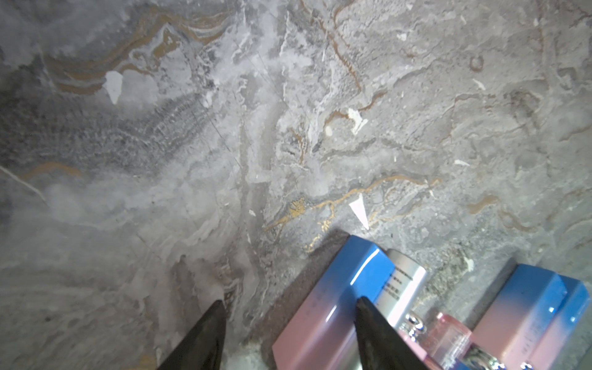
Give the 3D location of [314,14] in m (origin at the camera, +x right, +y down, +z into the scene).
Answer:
(0.013, -0.088, 0.111)

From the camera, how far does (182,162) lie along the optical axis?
0.094 metres

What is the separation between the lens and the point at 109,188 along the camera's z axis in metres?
0.086

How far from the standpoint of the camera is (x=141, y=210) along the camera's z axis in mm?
90

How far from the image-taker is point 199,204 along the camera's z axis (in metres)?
0.096

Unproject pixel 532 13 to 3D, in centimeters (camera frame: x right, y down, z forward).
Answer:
(18.3, -12.5, 15.7)

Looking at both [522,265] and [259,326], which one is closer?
[259,326]

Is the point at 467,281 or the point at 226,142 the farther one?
the point at 467,281

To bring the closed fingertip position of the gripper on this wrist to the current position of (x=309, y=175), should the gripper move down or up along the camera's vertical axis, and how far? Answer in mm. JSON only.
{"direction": "up", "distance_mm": 57}

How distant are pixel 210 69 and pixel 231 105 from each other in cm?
1.8

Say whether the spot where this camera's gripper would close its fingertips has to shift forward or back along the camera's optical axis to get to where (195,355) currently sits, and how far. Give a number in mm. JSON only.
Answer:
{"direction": "back", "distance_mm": 31}

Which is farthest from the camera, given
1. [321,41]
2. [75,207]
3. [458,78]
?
[458,78]

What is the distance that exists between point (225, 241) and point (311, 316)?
0.170ft

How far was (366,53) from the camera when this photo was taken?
119 mm

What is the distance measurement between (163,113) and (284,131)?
0.055 m

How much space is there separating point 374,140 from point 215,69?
0.300ft

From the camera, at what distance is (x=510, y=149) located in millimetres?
151

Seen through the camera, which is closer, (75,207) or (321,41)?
(75,207)

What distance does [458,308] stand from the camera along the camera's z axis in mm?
138

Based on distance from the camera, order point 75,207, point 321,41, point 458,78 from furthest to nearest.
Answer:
point 458,78 > point 321,41 > point 75,207

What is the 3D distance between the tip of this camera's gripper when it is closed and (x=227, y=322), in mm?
32

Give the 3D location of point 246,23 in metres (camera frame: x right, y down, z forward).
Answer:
(-0.022, -0.076, 0.101)

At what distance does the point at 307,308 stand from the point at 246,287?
0.031 metres

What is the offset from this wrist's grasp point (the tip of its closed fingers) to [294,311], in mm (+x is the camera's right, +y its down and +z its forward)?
(2, 9, 12)

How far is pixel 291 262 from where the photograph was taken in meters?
0.107

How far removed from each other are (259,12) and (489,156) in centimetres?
17.2

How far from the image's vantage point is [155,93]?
9.1 centimetres
